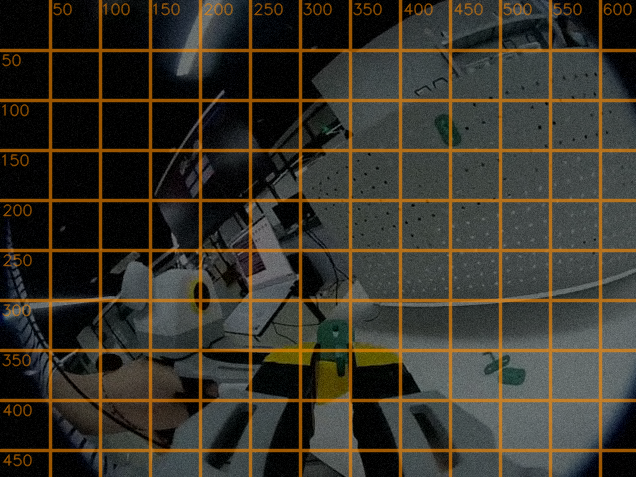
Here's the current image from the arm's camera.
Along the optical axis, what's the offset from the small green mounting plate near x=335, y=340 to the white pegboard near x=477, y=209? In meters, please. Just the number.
0.136
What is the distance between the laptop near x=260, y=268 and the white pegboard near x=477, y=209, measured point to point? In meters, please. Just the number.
0.748
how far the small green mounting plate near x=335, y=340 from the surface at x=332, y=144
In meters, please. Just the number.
4.091
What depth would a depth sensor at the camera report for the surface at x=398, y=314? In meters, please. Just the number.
0.452
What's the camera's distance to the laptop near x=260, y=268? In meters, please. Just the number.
0.795
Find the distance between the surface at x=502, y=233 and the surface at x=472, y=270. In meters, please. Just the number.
0.093
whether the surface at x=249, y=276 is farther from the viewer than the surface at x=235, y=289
No.
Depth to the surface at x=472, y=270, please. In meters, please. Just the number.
0.303
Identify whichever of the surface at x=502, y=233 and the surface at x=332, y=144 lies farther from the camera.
surface at x=332, y=144
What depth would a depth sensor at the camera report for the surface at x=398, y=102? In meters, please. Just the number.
2.075
